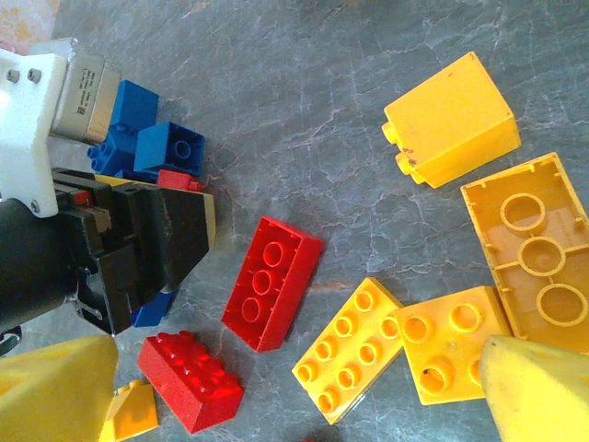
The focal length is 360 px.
Is the yellow cube near [451, 124] located left or right of the gripper in the camera view?

Right

Along the horizontal axis of the image, is the red lego near [282, 255] left or right of the yellow cube near [451, 124]?

Left

If the robot picked up the yellow cube near [451, 124], which way would it have to carry it in the image to reach the red lego near [282, 255], down or up?

Down

